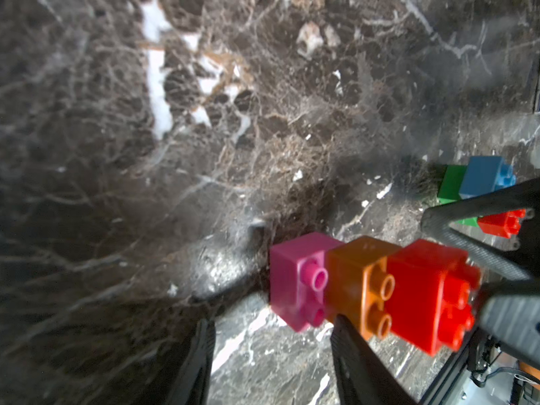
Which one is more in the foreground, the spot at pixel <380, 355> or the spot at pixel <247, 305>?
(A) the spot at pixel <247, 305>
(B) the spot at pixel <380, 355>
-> A
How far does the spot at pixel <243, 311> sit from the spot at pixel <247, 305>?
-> 0.1 in
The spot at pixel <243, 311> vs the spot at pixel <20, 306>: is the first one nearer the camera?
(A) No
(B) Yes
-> A
